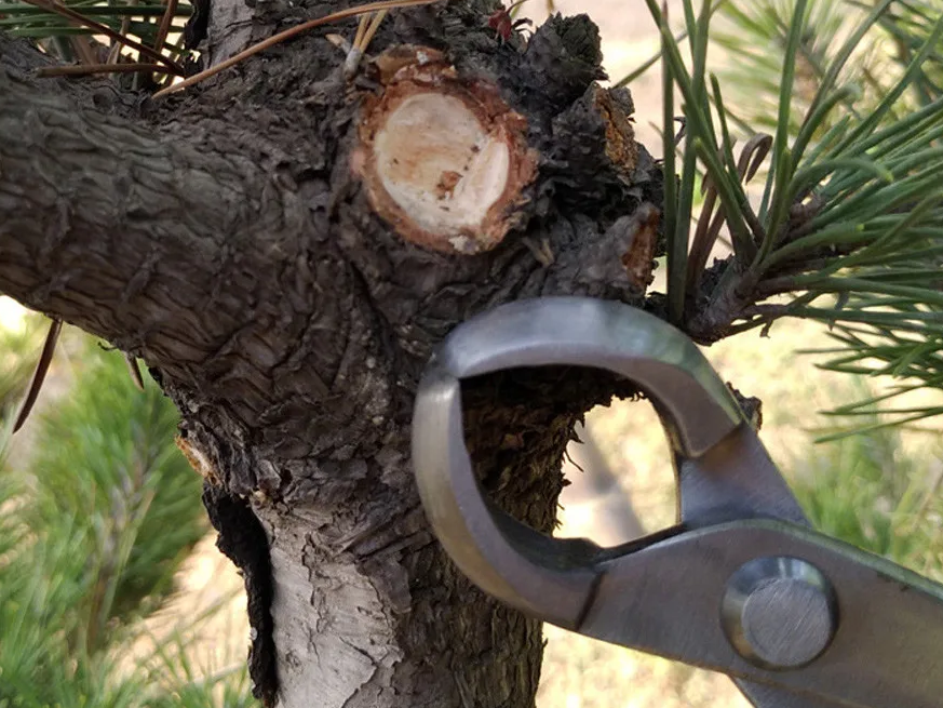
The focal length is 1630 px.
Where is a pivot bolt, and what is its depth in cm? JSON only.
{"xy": [779, 612], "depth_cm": 17.0}
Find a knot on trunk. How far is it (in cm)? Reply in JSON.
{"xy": [442, 152], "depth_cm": 16.9}
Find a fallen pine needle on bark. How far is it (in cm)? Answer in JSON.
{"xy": [347, 14], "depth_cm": 17.2}
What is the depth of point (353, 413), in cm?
17.0
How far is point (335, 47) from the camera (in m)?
0.176
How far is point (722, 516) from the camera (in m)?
0.173
